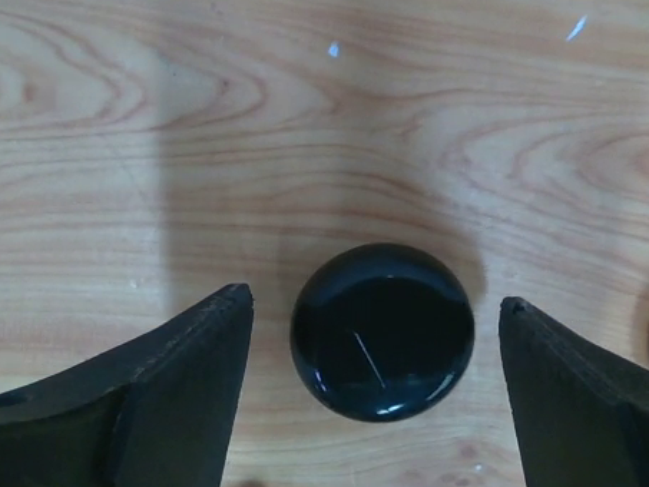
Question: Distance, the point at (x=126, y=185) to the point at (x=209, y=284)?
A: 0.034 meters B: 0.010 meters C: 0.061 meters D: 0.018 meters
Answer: A: 0.034 meters

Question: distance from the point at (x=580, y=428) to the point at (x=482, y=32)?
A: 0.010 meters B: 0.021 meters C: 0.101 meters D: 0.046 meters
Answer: C: 0.101 meters

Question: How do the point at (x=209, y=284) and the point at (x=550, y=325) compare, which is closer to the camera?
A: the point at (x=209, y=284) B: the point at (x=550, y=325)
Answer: B: the point at (x=550, y=325)

